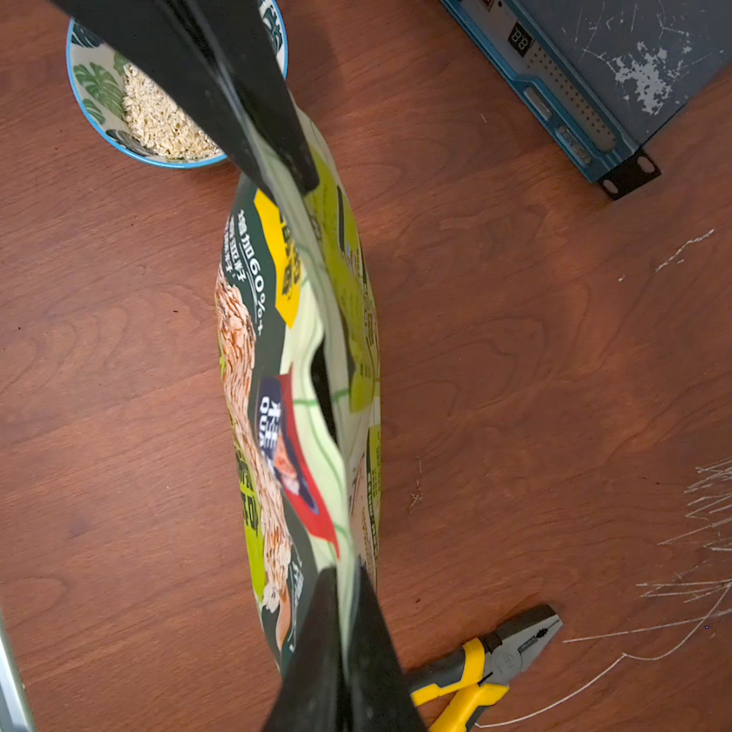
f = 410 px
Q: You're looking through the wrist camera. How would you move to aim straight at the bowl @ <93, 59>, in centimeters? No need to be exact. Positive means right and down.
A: [-15, -13]
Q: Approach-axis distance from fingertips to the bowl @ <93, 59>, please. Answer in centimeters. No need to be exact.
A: 22
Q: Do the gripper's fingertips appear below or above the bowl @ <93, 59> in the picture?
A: below
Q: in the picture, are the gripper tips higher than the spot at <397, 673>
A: yes
